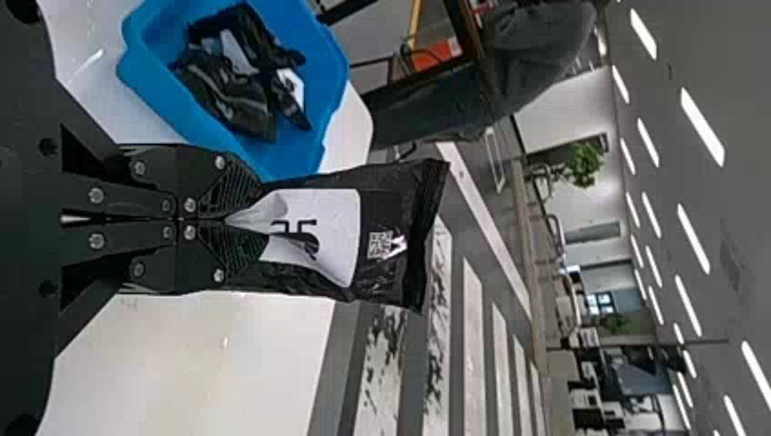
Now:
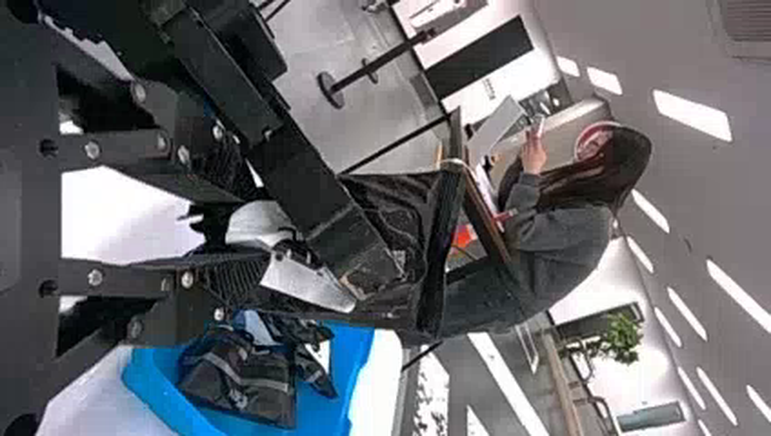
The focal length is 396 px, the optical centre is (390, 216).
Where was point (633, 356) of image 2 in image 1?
[590, 181]
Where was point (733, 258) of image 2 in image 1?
[707, 87]
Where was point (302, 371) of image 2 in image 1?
[278, 102]
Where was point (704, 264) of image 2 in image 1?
[679, 92]
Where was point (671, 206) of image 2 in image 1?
[667, 29]
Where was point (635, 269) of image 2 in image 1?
[612, 100]
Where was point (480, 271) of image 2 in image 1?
[455, 72]
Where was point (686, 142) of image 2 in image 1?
out of view
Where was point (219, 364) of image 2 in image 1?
[203, 77]
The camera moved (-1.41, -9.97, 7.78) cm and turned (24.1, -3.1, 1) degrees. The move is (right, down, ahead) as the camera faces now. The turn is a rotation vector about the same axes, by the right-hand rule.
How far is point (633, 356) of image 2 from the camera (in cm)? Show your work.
Match in image 1: (590, 181)
Lens distortion: small
With the camera's turn undone = (590, 181) rotated by (-24.1, 3.1, -1) degrees = (630, 350)
Disparity in y = 350 − 356 = -6 px, too small to triangulate
Depth by eye ≈ 654.8 cm
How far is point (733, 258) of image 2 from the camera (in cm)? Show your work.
Match in image 1: (707, 87)
Lens distortion: small
With the camera's turn undone = (707, 87) rotated by (-24.1, 3.1, -1) degrees = (726, 251)
Disparity in x = 726 − 733 = -7 px, too small to triangulate
Depth by eye ≈ 387.0 cm
